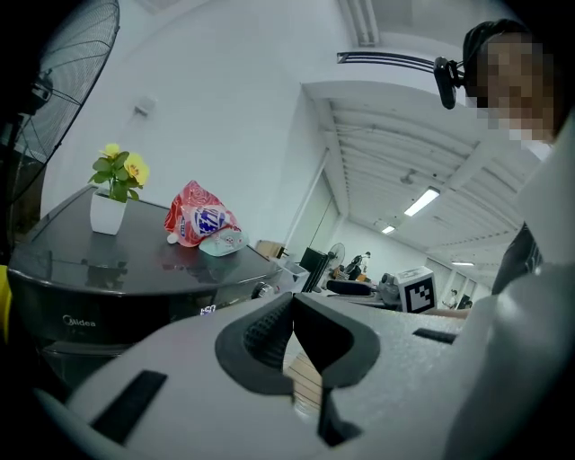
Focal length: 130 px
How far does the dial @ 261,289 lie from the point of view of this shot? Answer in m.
That's 0.351 metres.
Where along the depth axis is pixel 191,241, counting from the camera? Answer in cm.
29.3 centimetres or so.
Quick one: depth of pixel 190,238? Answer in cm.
I'd estimate 28.9 centimetres.
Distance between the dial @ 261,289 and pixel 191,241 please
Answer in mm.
Roughly 223 millimetres in a straight line.
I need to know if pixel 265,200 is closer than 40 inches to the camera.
no
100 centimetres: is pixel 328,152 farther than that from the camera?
yes
